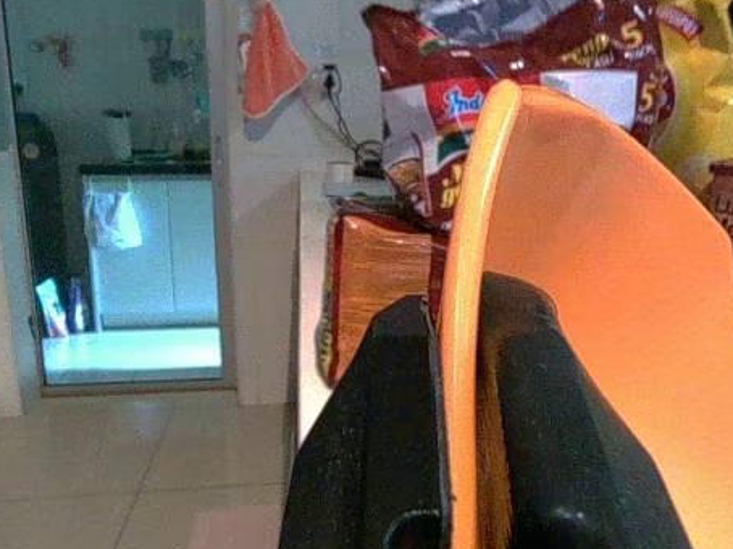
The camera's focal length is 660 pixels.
What distance separates the spot at x=441, y=31 from the camera? No need to be exact. Answer: Approximately 45cm.
Is the spot at x=430, y=5 nearer to the camera than the spot at x=522, y=307, or the other way round? Answer: That's the spot at x=522, y=307.
Does the spot at x=420, y=419 appear deeper in the image than the spot at x=402, y=65? Answer: No.
Could you tell me how far apart the spot at x=522, y=307 and the spot at x=402, y=65 really are? No need to be exact. Answer: Estimated: 35cm.
The spot at x=349, y=317 or the spot at x=478, y=519, farther from camera? Answer: The spot at x=349, y=317 is further away.
